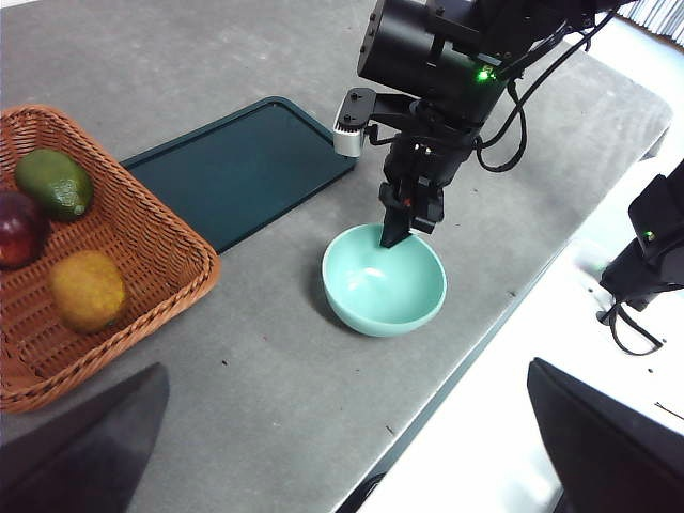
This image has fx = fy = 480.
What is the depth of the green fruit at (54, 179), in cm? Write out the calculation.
Physical size: about 7.3 cm
Edge pixels: (27, 155), (86, 209)
Size in the image = sqrt((86 - 27)^2 + (209 - 155)^2) = 80 px
Distance = focal length * physical size / size in the image = 480 * 7.3 / 80 = 43.8 cm
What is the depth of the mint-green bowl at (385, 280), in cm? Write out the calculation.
Physical size: about 11.6 cm
Edge pixels: (367, 224), (400, 334)
Size in the image = sqrt((400 - 367)^2 + (334 - 224)^2) = 115 px
Distance = focal length * physical size / size in the image = 480 * 11.6 / 115 = 48.4 cm
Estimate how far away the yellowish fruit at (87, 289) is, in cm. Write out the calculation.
Physical size: about 6.8 cm
Edge pixels: (72, 253), (104, 327)
Size in the image = sqrt((104 - 72)^2 + (327 - 253)^2) = 81 px
Distance = focal length * physical size / size in the image = 480 * 6.8 / 81 = 40.3 cm
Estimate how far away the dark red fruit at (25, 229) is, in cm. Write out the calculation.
Physical size: about 6.3 cm
Edge pixels: (25, 193), (25, 265)
Size in the image = 265 - 193 = 72 px
Distance = focal length * physical size / size in the image = 480 * 6.3 / 72 = 42.0 cm
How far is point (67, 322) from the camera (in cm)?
39.7
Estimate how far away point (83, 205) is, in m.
0.464
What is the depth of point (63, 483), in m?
0.084
